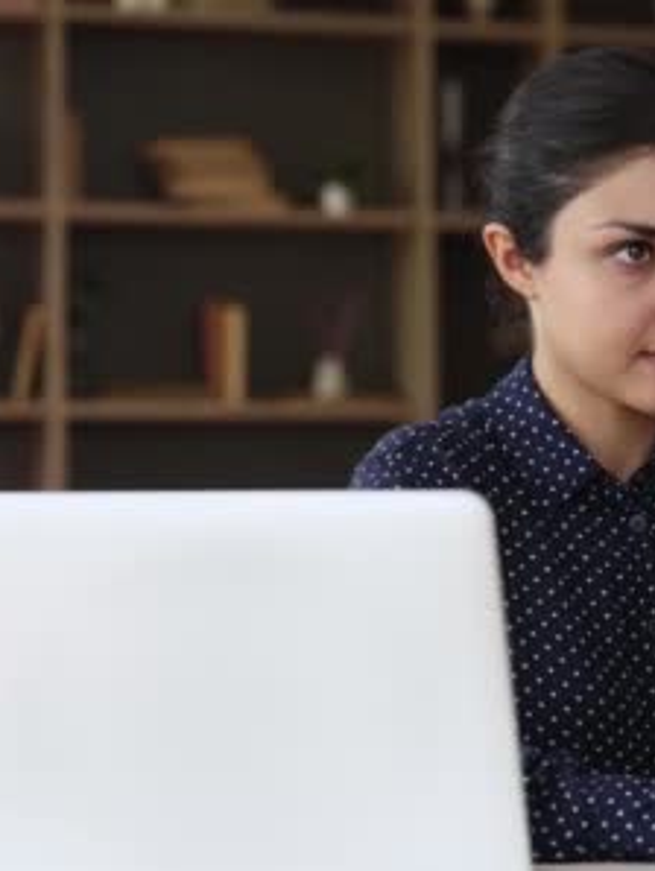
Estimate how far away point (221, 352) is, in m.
5.684
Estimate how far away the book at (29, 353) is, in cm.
555.9
